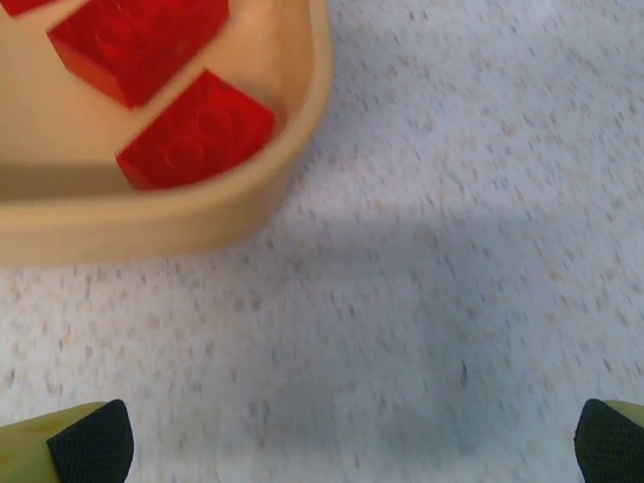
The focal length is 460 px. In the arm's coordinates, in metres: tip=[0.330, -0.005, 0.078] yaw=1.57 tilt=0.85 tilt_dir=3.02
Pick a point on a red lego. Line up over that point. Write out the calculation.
Red lego: pixel (139, 32)
Where the gripper would land: (326, 430)
Gap right in the image ~ -0.074 m
Gap up in the image ~ 0.139 m
Image right, in the arm's axes = (cos(yaw), sin(yaw)) = (cos(1.57), sin(1.57)) = (0.001, 1.000)
Image up, in the arm's axes = (-sin(yaw), cos(yaw)) = (-1.000, 0.001)
Move = gap right * image right + gap up * image up = -0.074 * (0.001, 1.000) + 0.139 * (-1.000, 0.001) = (-0.139, -0.074) m
New position = tip + move = (0.330, -0.005) + (-0.139, -0.074) = (0.191, -0.079) m
Length of the move = sqrt((-0.139)**2 + (-0.074)**2) = 0.157 m
Lined up before moving (within 0.02 m)? 0.157 >= 0.02, so no
